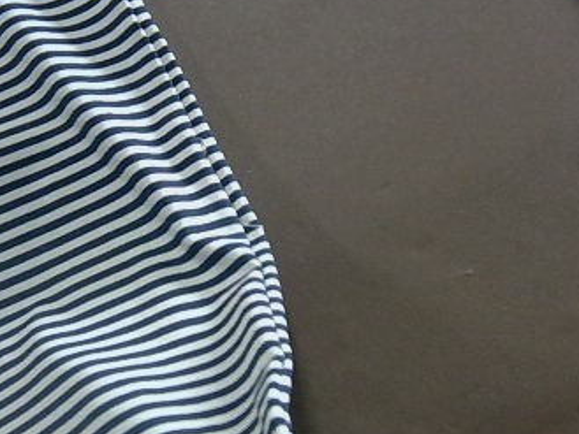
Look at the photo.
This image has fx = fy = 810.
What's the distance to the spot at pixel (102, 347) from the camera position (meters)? 0.259 meters
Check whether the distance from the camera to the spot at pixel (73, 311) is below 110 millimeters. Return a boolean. false
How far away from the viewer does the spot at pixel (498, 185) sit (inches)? 10.4 inches
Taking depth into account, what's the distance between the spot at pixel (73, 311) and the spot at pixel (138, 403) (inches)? 1.6 inches
